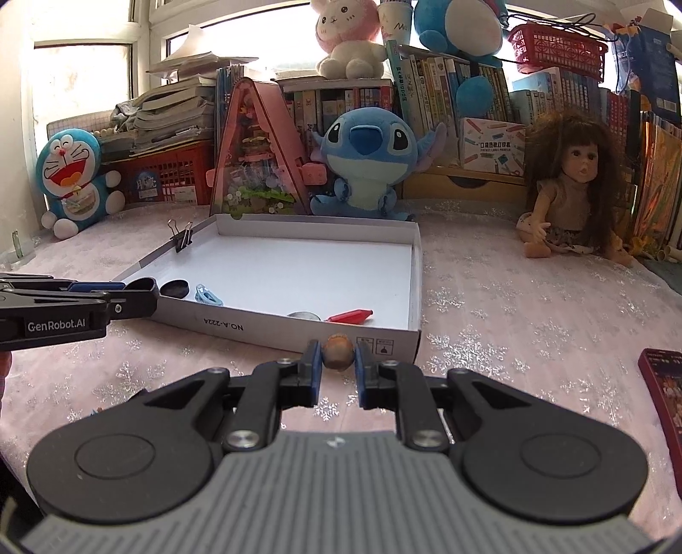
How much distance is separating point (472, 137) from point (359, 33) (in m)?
0.32

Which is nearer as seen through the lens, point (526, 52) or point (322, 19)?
point (526, 52)

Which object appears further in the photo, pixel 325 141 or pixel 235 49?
pixel 235 49

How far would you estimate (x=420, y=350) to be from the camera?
240mm

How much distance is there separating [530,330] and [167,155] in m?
0.70

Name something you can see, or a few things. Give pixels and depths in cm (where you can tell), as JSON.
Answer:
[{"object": "pale blue clip", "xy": [208, 295], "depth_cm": 29.0}, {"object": "brown acorn-like nut", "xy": [337, 352]}]

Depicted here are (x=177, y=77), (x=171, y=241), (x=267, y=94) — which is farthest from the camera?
(x=177, y=77)

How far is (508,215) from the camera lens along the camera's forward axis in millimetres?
486

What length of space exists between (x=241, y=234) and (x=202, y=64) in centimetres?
41.7

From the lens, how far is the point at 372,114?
0.42m

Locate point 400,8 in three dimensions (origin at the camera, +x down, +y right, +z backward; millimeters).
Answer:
(-524, 127, -462)

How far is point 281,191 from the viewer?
49.4 centimetres

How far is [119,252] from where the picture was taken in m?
0.42

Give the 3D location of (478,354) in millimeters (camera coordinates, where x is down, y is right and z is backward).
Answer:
(67, 114, -231)

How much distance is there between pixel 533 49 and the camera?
40.7 centimetres

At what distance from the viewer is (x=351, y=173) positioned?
0.46 metres

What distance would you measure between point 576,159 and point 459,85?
269mm

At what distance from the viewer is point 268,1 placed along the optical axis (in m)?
0.60
